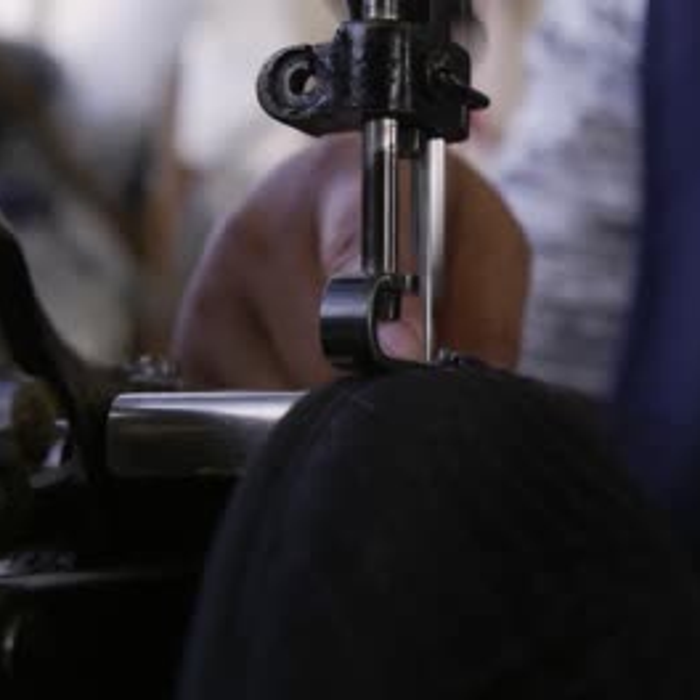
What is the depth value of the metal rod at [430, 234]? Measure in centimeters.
36.4 centimeters.

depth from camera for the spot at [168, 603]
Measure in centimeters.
33.6 centimeters.

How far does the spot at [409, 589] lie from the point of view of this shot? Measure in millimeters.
290 millimeters.

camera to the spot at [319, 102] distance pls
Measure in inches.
13.4 inches.

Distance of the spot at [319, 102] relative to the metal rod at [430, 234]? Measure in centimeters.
3.6 centimeters.

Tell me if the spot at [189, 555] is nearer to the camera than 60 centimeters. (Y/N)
Y.

